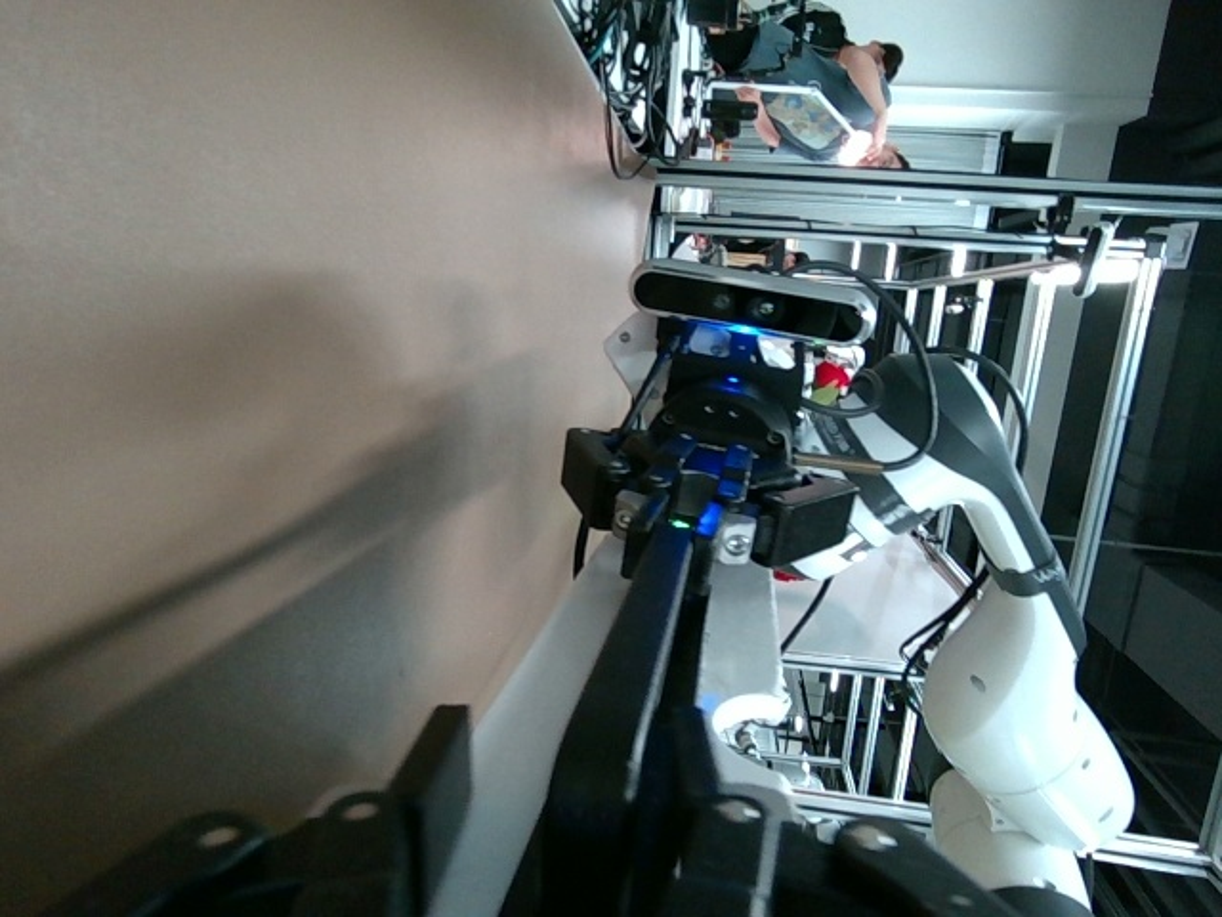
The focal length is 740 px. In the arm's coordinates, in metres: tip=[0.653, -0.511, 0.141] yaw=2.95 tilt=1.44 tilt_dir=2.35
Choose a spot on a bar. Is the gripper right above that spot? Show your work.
Bar: at (640, 650)
Going straight down, the gripper lands at: (14, 674)
Gap right in the picture ≈ 0.021 m
Gap up in the picture ≈ 0.009 m
Picture right, in the arm's axes = (cos(yaw), sin(yaw)) = (cos(2.95), sin(2.95)) = (-0.982, 0.190)
Picture up, in the arm's axes = (-sin(yaw), cos(yaw)) = (-0.190, -0.982)
Move = gap right × picture right + gap up × picture up = 0.021 × (-0.982, 0.190) + 0.009 × (-0.190, -0.982) = (-0.022, -0.005) m
Target = tip + move = (0.653, -0.511) + (-0.022, -0.005) = (0.631, -0.516) m
Length of the move = √((-0.022)² + (-0.005)²) = 0.023 m
Lined up (within 0.02 m)? 0.023 ≥ 0.02, so no
